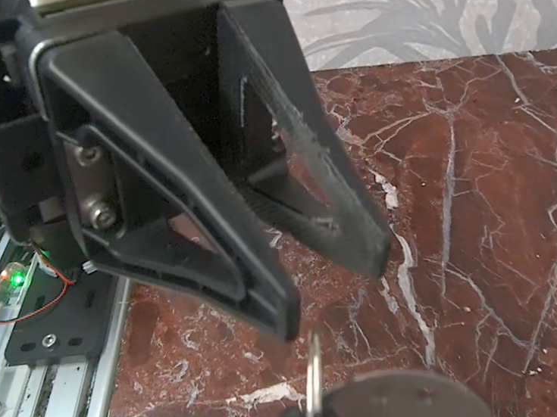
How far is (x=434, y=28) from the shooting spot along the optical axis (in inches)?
26.90

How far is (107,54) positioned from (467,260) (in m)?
0.379

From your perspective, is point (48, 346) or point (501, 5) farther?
point (501, 5)

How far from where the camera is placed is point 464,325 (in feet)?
1.305

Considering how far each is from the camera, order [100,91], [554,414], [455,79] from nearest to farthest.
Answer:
[100,91]
[554,414]
[455,79]

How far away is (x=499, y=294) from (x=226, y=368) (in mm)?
218

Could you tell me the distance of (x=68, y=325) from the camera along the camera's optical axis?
0.419m

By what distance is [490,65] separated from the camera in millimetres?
623

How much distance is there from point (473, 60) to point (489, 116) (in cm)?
11.0

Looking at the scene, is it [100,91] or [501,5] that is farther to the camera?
[501,5]

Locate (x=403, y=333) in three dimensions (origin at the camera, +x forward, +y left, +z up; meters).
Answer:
(0.398, -0.095, -0.086)

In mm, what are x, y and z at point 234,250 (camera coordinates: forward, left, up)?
(112, 9, -8)

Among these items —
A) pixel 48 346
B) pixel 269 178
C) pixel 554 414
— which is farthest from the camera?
pixel 48 346

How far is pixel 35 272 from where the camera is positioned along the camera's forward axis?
0.457 m

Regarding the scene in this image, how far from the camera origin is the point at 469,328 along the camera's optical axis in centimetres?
39.6

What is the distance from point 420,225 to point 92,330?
283 mm

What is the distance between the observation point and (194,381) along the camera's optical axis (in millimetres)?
390

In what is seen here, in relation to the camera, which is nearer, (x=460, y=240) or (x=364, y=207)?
(x=364, y=207)

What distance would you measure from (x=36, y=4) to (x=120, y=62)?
37 millimetres

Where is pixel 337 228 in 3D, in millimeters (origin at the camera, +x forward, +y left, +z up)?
(135, -16, -4)

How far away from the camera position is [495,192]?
0.483m

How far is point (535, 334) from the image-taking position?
38.8 cm

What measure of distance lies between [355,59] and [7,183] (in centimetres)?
62.0
